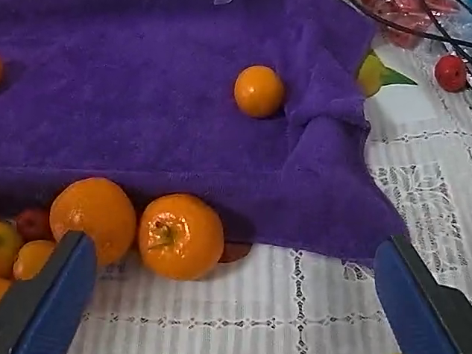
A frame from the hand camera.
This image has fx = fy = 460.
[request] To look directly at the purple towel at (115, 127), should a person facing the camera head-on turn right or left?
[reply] right
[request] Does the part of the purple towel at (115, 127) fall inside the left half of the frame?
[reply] yes
